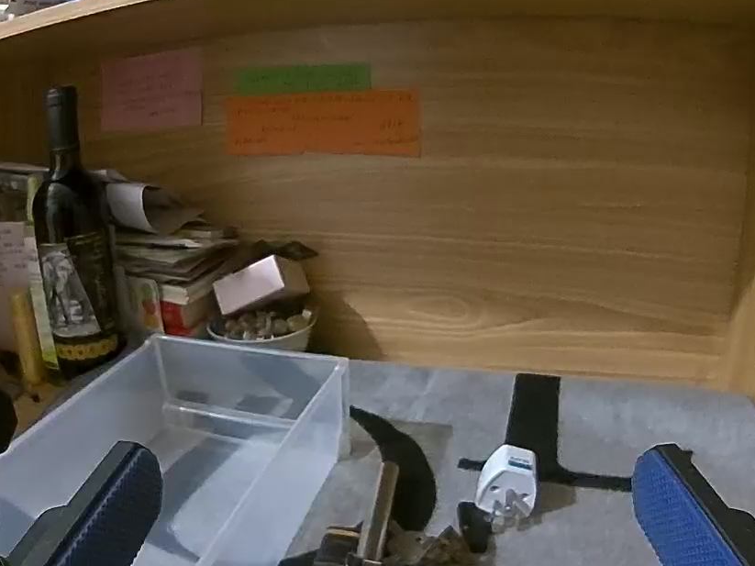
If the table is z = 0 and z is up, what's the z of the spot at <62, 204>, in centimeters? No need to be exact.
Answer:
approx. 18 cm
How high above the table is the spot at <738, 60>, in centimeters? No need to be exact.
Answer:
approx. 31 cm
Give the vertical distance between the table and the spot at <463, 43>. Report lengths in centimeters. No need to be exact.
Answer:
approx. 30 cm
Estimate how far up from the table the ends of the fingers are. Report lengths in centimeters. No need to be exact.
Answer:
approx. 17 cm
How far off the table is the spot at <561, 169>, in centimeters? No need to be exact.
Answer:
approx. 19 cm
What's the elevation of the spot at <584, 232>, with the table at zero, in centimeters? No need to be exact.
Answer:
approx. 13 cm
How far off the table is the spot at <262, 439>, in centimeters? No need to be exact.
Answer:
approx. 0 cm
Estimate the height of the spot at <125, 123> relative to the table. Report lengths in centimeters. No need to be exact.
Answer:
approx. 24 cm
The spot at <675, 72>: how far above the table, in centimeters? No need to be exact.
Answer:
approx. 29 cm
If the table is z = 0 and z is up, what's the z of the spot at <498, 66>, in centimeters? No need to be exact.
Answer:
approx. 28 cm
